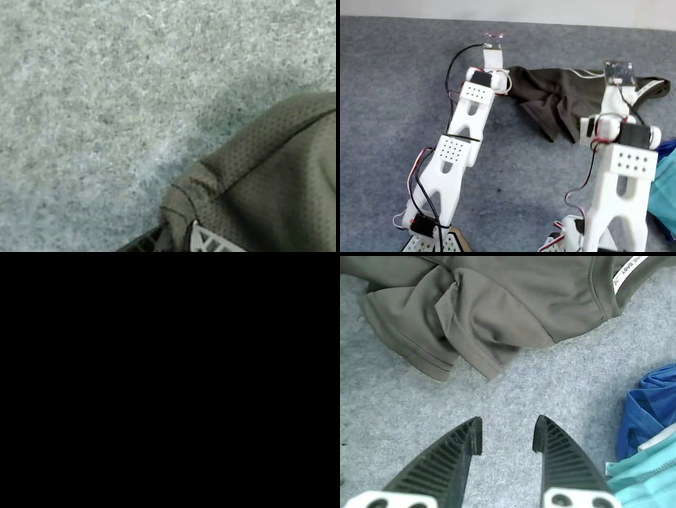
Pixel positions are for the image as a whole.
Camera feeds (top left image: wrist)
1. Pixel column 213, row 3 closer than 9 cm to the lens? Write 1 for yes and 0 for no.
0
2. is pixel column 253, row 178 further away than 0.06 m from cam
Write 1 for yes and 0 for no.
1
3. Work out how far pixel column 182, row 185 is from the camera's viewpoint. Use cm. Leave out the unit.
14.4
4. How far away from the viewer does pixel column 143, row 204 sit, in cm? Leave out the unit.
16.7
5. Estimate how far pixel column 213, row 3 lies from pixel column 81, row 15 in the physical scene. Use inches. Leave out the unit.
1.9
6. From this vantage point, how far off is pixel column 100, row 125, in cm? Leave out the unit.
17.1
